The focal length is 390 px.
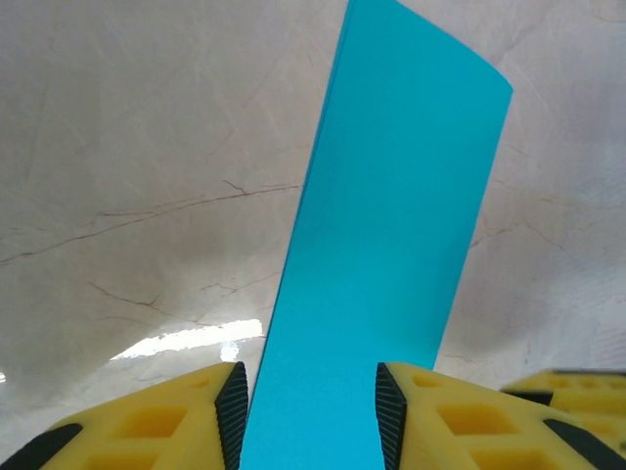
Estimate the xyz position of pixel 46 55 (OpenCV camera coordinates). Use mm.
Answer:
(-53, -37, 77)

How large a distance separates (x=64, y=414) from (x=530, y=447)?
0.341ft

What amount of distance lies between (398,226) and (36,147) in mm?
117

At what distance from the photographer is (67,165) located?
84 millimetres

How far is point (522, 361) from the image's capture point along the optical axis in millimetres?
258

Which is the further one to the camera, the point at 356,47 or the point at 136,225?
the point at 356,47

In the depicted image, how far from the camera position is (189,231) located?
10.4 centimetres

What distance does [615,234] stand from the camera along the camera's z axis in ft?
0.990

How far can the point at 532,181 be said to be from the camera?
204 mm

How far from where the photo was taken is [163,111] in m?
0.093

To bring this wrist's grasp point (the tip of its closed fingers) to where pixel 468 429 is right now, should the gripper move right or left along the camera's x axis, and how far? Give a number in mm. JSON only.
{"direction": "right", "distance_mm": 29}

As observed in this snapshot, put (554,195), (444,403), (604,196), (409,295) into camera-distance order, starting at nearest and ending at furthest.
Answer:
(444,403) < (409,295) < (554,195) < (604,196)

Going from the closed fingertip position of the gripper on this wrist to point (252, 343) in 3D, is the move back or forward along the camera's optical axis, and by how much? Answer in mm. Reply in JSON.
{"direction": "forward", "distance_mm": 32}

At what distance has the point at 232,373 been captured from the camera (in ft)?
0.266

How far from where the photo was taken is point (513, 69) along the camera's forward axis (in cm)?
16.9

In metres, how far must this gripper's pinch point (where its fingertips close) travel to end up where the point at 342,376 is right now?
0.065

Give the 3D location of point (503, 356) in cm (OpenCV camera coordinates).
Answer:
(12.2, 7.5, 23.7)

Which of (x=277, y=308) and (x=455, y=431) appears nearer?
(x=455, y=431)

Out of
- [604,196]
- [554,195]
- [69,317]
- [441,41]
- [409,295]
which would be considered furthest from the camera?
[604,196]

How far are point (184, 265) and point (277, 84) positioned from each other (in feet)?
0.186

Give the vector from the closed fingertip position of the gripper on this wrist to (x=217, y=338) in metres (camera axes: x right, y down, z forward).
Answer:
(-0.028, -0.004, 0.024)

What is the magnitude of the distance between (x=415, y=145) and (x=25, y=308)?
0.426 ft

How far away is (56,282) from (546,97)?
221 mm

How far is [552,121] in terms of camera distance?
0.201m

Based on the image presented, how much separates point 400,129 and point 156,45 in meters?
0.085

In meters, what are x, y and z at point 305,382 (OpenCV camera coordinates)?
(-0.001, 0.054, 0.143)

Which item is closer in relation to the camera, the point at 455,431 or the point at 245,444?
the point at 455,431
